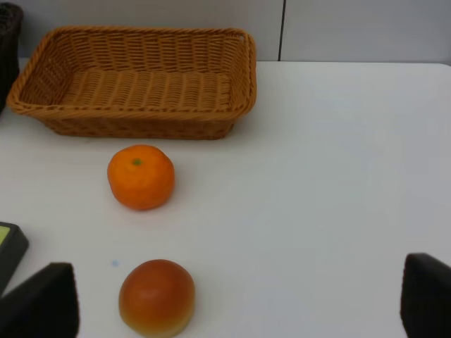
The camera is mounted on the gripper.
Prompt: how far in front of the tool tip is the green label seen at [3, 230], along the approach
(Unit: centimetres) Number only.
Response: 27.0

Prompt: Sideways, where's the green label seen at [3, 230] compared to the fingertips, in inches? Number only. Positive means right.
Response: -8.3

